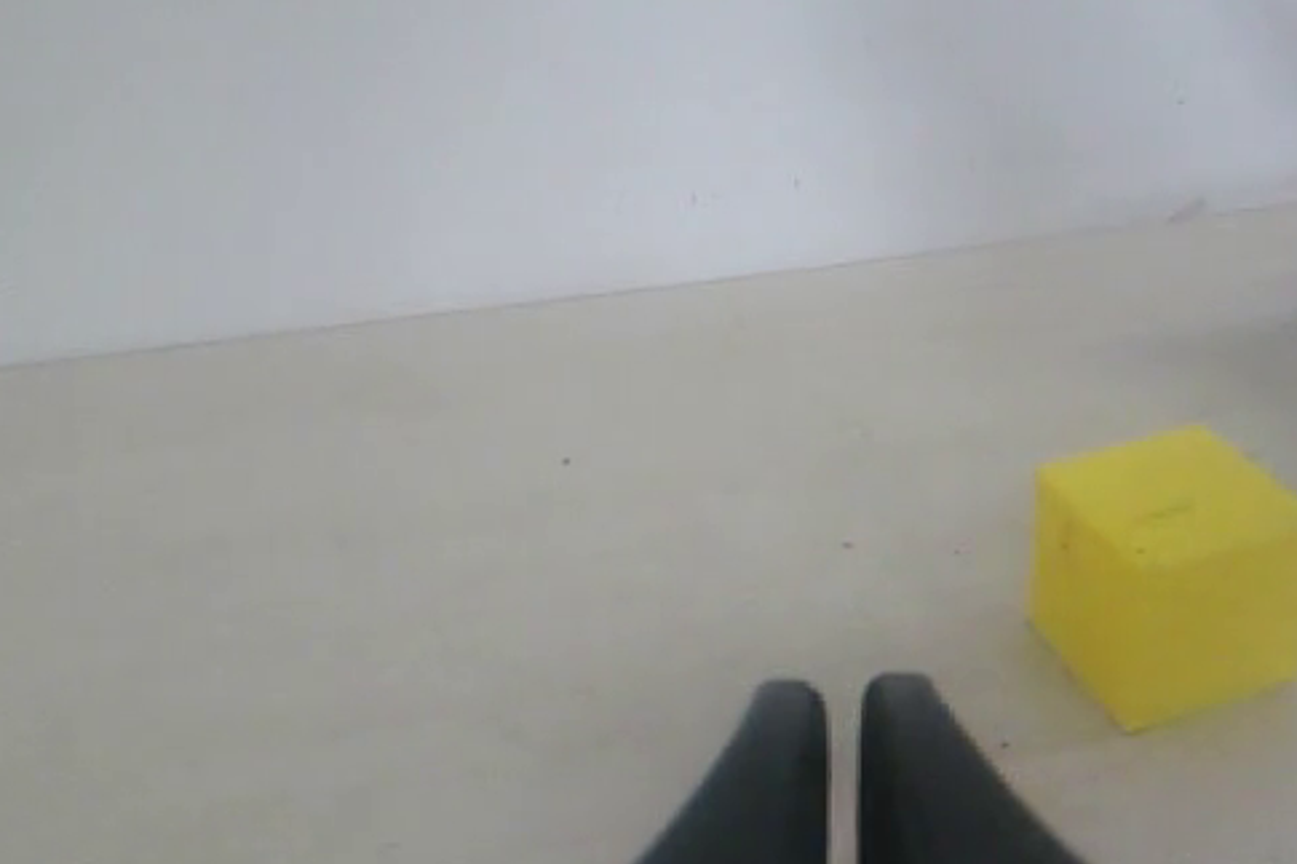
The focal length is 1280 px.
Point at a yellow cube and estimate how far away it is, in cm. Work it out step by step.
Position in the image: (1177, 557)
Edge pixels: (1144, 439), (1210, 703)
Span in the image = sqrt((1210 - 1144)**2 + (703 - 439)**2) = 272 px
Real span ~ 8.4 cm
Distance from the camera = focal length * real span / span in the image = 1280 * 8.4 / 272 = 39.5 cm
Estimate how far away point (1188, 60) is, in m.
0.673
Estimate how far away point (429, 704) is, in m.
0.401
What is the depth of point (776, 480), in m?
0.503
